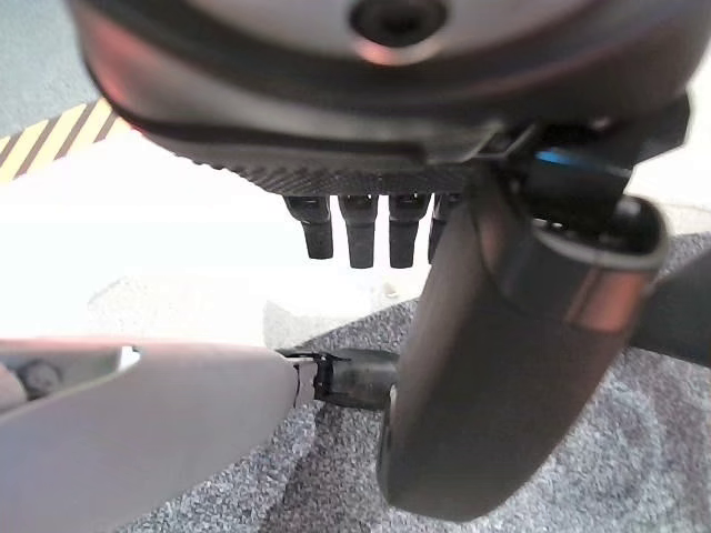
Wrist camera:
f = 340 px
### From this vantage point, how far off is the point at [681, 370]?
A) 16.6 inches B) 27.1 inches C) 10.2 inches
A)

### Tell me the distance from the camera to the point at [230, 458].
A) 13.1 inches B) 7.0 inches
B)

### Work out how far the point at [519, 485] is from the camera's viewpoint.
A) 2.6 inches B) 4.9 inches
A)

### Quick check: how far is the point at [519, 485] from the point at [401, 232]?
A) 6.7 inches B) 13.8 inches C) 9.7 inches D) 4.7 inches
D)

### Judge whether the point at [187, 463] lies more than 12 inches away from the camera.
A) No B) Yes
A)

### distance camera the point at [401, 232]
A) 6.5 inches B) 3.7 inches C) 11.5 inches
A)

### How far is the point at [610, 262] located from the point at [187, 463]?
A) 4.5 inches B) 6.7 inches
B)

